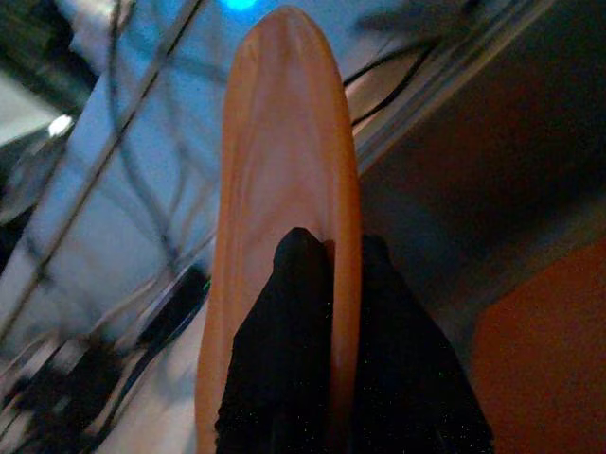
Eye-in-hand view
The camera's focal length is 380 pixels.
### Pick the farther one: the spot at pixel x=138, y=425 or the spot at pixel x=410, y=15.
spot at pixel x=138, y=425

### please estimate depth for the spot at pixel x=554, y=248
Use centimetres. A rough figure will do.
30

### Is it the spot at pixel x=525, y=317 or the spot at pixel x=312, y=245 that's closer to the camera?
spot at pixel x=312, y=245

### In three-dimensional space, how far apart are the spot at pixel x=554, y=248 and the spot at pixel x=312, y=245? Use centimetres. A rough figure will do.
30

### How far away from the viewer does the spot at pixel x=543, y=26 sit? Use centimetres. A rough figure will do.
25

